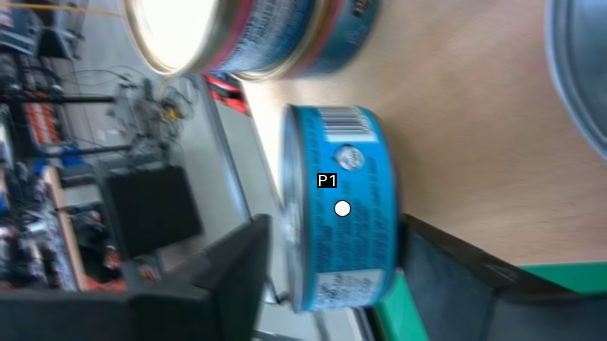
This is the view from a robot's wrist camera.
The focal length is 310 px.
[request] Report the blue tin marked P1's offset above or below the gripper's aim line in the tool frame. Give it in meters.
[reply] up 0.013
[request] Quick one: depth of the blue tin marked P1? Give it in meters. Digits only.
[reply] 0.093
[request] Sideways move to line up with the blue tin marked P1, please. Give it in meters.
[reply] right 0.001
